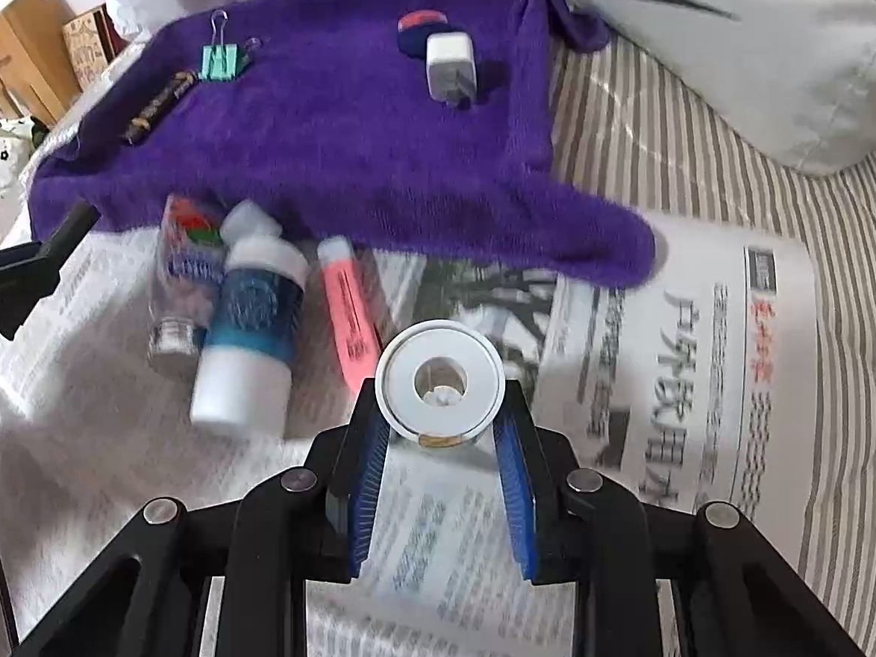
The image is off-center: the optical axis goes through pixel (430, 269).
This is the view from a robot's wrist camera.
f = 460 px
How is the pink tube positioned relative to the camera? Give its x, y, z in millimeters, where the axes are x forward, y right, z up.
(170, -33, -22)

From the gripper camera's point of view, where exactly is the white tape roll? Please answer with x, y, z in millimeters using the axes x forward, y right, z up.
(113, 0, -26)

